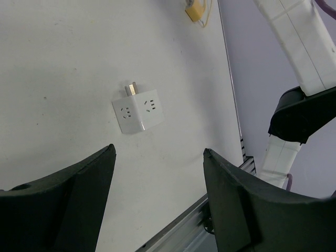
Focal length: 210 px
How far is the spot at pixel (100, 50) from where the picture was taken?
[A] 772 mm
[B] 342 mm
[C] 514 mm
[B]
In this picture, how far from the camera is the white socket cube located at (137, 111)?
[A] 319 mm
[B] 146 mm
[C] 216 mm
[A]
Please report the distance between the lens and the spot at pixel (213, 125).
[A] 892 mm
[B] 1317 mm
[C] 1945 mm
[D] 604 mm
[D]
